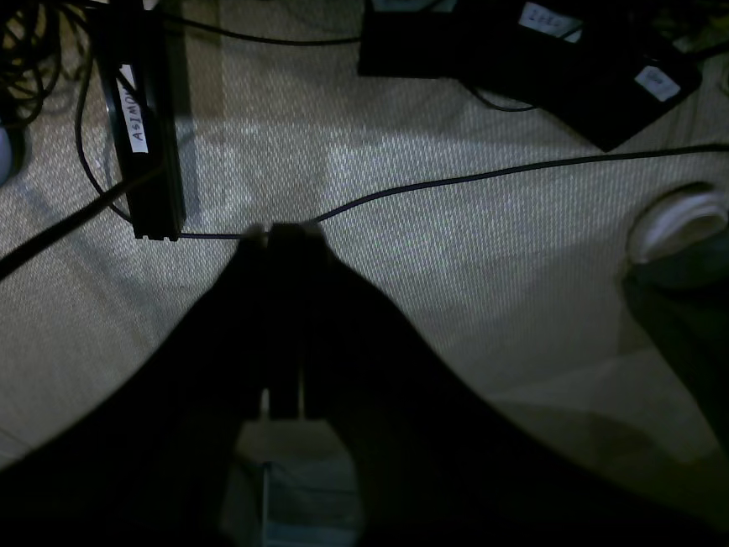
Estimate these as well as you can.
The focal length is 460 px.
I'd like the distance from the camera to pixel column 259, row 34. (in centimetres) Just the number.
52.5
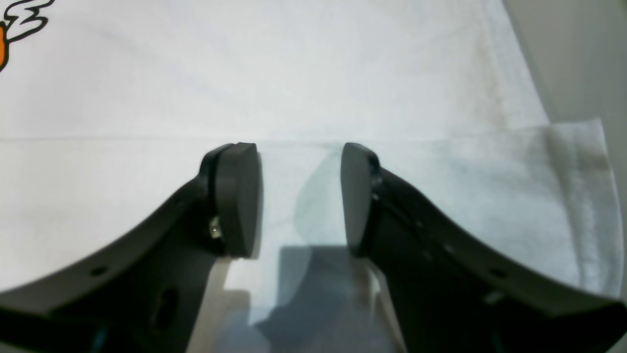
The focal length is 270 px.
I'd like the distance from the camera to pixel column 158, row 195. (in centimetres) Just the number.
11.8
